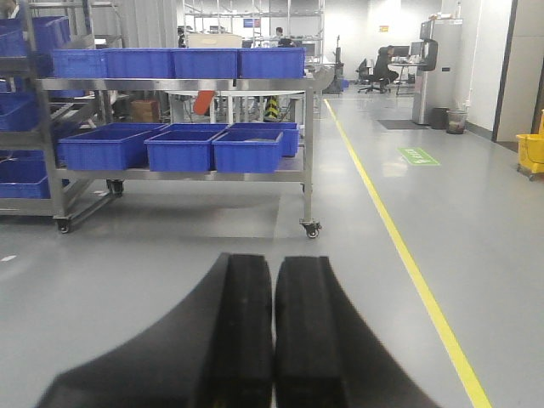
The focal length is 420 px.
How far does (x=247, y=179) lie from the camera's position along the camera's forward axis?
2.205 m

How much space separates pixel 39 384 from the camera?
1.346 m

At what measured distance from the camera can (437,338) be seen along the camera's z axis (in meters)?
1.525

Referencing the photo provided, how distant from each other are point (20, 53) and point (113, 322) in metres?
1.625

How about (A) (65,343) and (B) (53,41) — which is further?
(B) (53,41)

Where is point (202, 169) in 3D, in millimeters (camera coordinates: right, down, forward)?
(-312, -82, 2194)

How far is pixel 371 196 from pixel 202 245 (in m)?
1.316

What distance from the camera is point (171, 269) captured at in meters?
2.028

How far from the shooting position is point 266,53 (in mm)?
2085

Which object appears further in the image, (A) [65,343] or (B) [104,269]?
(B) [104,269]

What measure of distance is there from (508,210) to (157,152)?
2.182 meters

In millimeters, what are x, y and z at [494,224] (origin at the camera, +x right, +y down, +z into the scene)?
(1354, 232, 2472)

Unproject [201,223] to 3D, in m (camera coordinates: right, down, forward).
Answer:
(-0.369, 0.237, 2.556)

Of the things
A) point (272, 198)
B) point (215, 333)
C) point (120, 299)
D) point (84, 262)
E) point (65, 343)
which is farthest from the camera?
point (272, 198)

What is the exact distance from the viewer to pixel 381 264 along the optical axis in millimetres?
2040

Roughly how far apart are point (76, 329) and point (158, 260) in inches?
22.20

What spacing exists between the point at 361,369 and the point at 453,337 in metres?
1.690

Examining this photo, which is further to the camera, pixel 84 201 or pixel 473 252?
pixel 84 201

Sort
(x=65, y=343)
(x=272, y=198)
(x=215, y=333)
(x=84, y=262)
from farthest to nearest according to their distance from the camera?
(x=272, y=198)
(x=84, y=262)
(x=65, y=343)
(x=215, y=333)

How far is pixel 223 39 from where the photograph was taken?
7.196 ft

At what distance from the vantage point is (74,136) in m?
2.427

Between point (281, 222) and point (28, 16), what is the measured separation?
1.712m

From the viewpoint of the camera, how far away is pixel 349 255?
6.999ft
